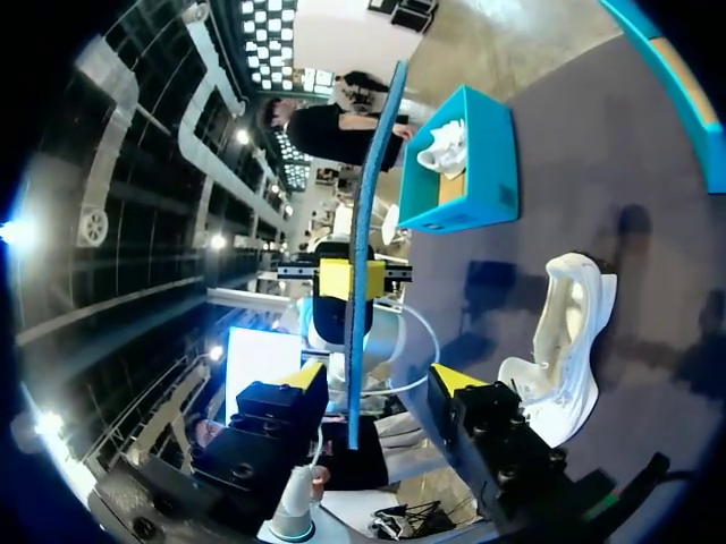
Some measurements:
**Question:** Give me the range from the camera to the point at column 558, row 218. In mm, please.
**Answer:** I'd estimate 322 millimeters.

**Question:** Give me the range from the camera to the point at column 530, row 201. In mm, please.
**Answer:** I'd estimate 390 millimeters.

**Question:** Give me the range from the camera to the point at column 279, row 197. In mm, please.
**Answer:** I'd estimate 7088 millimeters.

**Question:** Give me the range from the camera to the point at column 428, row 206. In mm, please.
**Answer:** I'd estimate 755 millimeters.

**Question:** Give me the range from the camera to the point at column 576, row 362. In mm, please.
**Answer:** I'd estimate 197 millimeters.

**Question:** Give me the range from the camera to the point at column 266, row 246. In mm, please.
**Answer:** I'd estimate 7172 millimeters.

